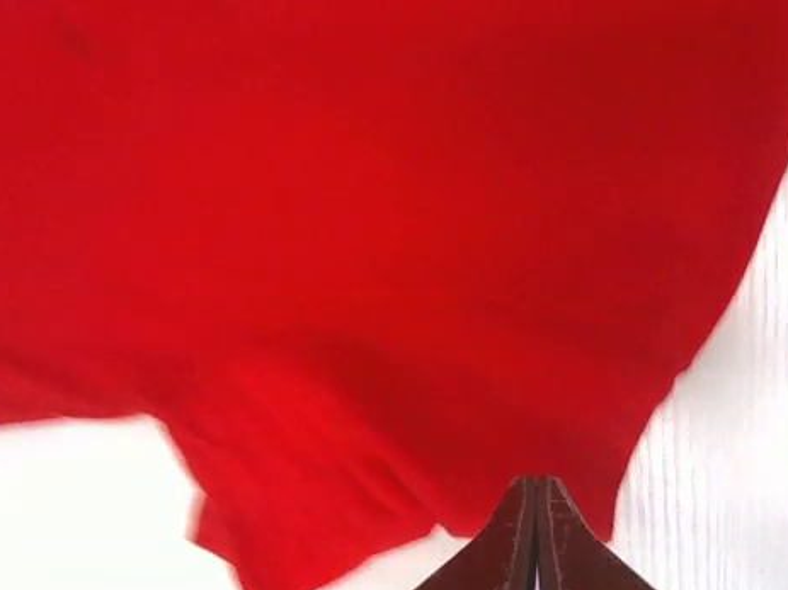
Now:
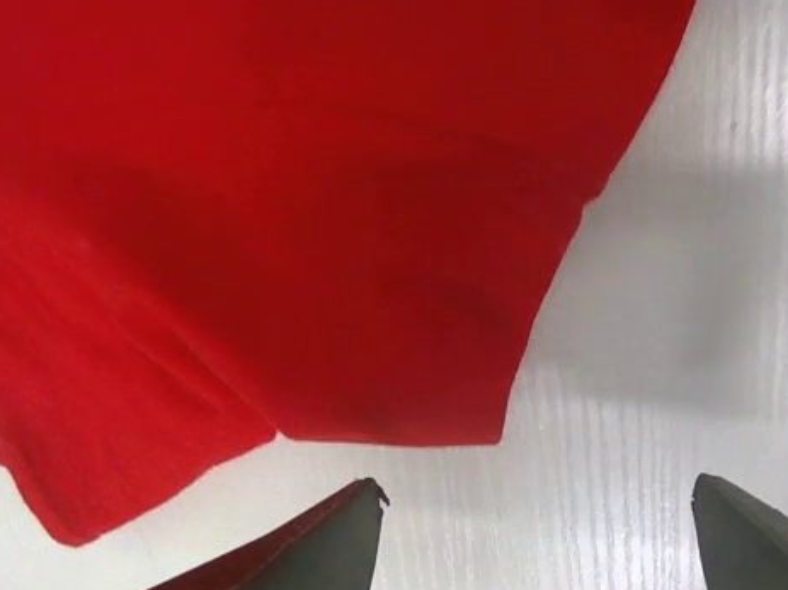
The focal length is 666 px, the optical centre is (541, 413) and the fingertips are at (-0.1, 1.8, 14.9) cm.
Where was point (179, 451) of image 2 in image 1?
[360, 543]
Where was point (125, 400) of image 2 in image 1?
[326, 506]
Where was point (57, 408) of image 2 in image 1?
[272, 511]
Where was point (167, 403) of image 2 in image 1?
[359, 509]
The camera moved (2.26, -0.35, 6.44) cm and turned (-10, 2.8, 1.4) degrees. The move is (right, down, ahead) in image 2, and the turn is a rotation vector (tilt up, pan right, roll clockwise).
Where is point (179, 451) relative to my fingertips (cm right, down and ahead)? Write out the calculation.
Same point in image 1: (360, 543)
Lens distortion: small
Corrected for the turn = (360, 543) rotated by (10, -2.8, -1.4) degrees = (330, 431)
Shift in x = 330 - 179 = 151 px
Pixels from centre = 330 - 541 = -211 px
Depth = (focal length × move right - pixels from centre × move ahead) / shift = (666 × 2.26 - (-211) × 6.44) / 151 = (1505.16 - (-1358.84)) / 151 = 2864 / 151 = 19.0 cm
Right of the camera = (x - centre x) × depth / focal length = (179 - 541) × 19.0 / 666 = -10.3 cm
Down from the camera = (y - centre y) × depth / focal length = (451 - 413) × 19.0 / 666 = 1.1 cm
From the fingertips = (right, down, depth) - fingertips = (-10.3, 1.1, 19.0) - (-0.1, 1.8, 14.9) = (-10.2, -0.7, 4.1) cm
Would closing now pinch that exact spot? no
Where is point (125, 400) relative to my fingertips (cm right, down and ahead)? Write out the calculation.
Same point in image 1: (326, 506)
Lens distortion: small
Corrected for the turn = (326, 506) rotated by (10, -2.8, -1.4) degrees = (293, 395)
Shift in x = 293 - 125 = 168 px
Pixels from centre = 293 - 541 = -248 px
Depth = (focal length × move right - pixels from centre × move ahead) / shift = (666 × 2.26 - (-248) × 6.44) / 168 = (1505.16 - (-1597.12)) / 168 = 3102.28 / 168 = 18.5 cm
Right of the camera = (x - centre x) × depth / focal length = (125 - 541) × 18.5 / 666 = -11.6 cm
Down from the camera = (y - centre y) × depth / focal length = (400 - 413) × 18.5 / 666 = -0.4 cm
From the fingertips = (right, down, depth) - fingertips = (-11.6, -0.4, 18.5) - (-0.1, 1.8, 14.9) = (-11.5, -2.2, 3.6) cm
Would closing now pinch that exact spot? no
